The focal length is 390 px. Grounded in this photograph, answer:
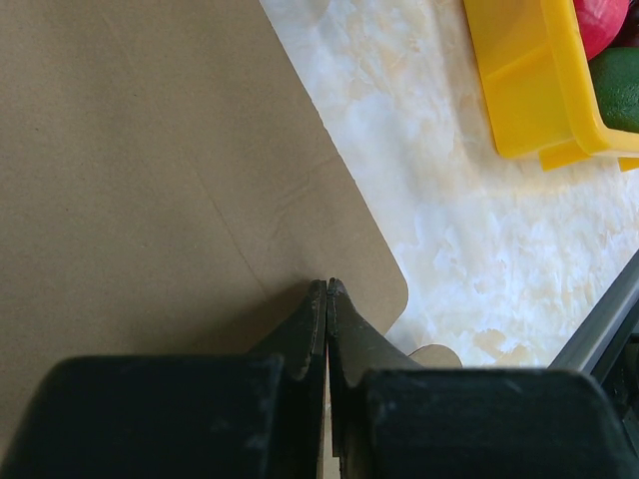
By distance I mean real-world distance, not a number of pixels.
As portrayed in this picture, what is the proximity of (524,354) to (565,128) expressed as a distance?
13.3 centimetres

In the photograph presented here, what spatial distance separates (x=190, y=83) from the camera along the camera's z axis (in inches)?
5.40

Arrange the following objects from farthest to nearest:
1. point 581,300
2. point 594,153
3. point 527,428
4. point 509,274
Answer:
point 581,300, point 509,274, point 594,153, point 527,428

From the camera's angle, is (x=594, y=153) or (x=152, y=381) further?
(x=594, y=153)

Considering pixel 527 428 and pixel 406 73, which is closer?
pixel 527 428

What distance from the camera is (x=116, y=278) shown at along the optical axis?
0.378ft

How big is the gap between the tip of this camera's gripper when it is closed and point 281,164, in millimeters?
52

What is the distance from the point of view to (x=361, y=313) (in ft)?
0.54

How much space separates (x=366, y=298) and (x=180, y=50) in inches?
4.69

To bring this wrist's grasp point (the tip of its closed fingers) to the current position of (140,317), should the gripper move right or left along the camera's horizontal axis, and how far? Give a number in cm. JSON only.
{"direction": "left", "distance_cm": 5.7}

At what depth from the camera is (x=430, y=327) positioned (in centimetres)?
19.1

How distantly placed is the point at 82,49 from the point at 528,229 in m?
0.26

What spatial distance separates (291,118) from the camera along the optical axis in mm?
159

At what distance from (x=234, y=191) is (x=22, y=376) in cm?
8.1

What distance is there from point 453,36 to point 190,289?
0.753 feet

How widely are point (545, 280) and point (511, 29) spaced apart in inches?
6.34

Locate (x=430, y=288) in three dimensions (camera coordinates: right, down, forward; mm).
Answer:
(53, 24, 196)

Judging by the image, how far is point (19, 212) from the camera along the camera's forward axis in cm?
10.5

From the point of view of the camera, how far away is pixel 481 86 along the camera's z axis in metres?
0.26

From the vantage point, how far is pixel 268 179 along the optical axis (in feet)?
0.49

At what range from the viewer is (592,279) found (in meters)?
0.30

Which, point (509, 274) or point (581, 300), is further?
point (581, 300)

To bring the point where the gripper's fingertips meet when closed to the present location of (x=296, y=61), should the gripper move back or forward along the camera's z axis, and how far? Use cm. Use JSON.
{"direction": "forward", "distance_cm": 2.3}

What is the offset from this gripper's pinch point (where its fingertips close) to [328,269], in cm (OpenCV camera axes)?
(0.1, -0.7, 0.8)

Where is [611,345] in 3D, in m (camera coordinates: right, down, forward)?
(0.216, 0.079, 0.290)

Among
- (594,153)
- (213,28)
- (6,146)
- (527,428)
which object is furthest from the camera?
(594,153)

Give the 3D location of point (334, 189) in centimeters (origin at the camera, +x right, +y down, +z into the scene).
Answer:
(0.4, -2.2, 16.6)
